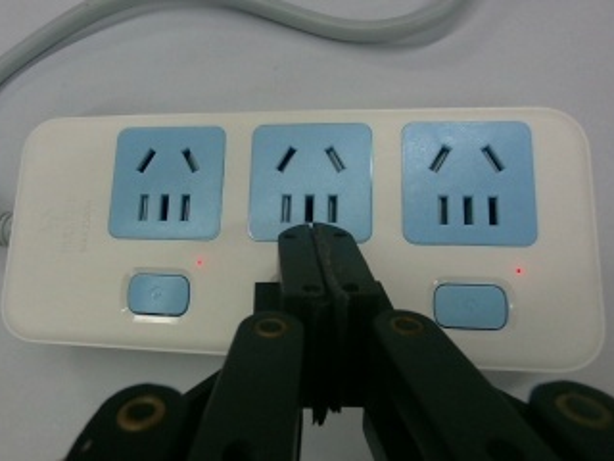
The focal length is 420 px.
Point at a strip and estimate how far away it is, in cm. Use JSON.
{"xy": [52, 231], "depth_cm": 12.5}
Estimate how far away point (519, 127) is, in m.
0.111
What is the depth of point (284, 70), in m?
0.156
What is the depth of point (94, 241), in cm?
12.2
